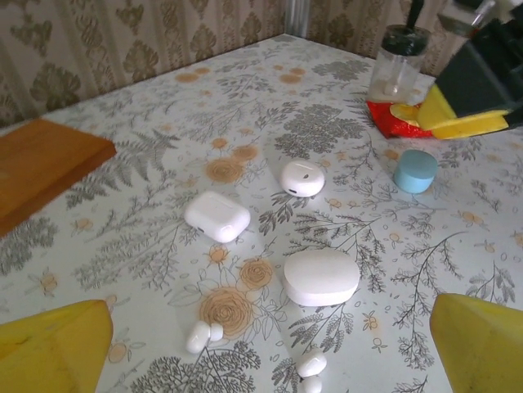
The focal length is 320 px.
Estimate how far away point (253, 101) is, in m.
0.50
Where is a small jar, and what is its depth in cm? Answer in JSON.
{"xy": [402, 52], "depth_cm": 43.6}
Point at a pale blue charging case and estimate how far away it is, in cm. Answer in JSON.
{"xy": [417, 169], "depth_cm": 34.5}
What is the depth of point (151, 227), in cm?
30.0
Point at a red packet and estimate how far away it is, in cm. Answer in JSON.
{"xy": [395, 119], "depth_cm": 43.5}
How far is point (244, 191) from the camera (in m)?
0.34
